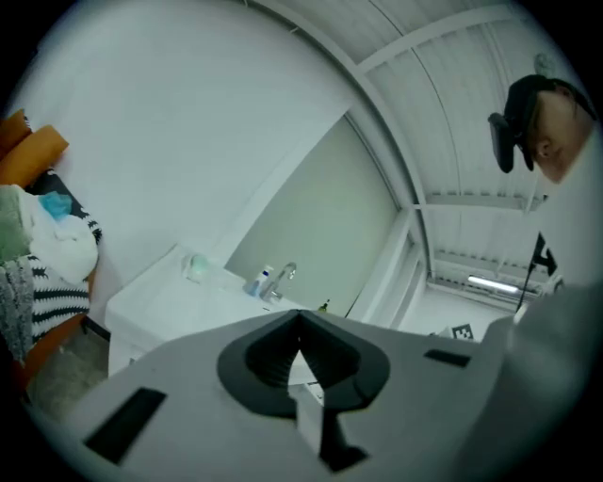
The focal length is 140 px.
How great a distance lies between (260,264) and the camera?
0.931 metres

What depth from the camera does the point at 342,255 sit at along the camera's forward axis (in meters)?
1.336

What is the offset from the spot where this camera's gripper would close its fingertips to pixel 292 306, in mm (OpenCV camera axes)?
(-53, 362, 740)

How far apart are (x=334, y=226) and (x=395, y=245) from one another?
3.463 feet

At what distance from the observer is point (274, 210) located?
3.046 ft

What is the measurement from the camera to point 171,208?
1.610 ft

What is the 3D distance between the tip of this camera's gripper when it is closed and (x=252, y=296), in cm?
61.8

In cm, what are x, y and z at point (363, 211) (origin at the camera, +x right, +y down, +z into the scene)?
(67.1, -31.3, 141.1)

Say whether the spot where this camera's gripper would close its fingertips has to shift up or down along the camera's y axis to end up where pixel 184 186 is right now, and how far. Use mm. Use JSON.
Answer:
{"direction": "up", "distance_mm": 293}

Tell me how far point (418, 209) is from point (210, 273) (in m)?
2.839

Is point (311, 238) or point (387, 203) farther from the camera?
point (387, 203)

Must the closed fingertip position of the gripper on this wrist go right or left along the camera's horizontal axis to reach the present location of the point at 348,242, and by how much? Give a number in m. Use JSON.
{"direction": "right", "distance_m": 0.468}

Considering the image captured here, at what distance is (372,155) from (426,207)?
1155mm

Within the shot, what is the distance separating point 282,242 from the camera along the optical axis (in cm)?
99.0

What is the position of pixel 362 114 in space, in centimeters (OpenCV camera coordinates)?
(62.0, -125.8, 106.1)

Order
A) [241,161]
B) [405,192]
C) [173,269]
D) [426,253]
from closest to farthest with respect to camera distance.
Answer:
1. [173,269]
2. [241,161]
3. [405,192]
4. [426,253]

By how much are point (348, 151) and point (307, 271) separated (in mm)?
1190

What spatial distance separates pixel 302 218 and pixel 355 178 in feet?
2.434

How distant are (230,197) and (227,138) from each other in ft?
0.977

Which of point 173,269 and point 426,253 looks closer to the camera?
point 173,269

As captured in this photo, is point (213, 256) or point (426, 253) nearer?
point (213, 256)

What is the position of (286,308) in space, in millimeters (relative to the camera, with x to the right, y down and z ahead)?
(-75, 400, 791)

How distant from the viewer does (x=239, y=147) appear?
1.966 feet

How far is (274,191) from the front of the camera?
2.395ft

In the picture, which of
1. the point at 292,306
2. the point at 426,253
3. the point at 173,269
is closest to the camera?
the point at 173,269

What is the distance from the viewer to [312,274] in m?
1.176

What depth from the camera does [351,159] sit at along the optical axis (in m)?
1.233
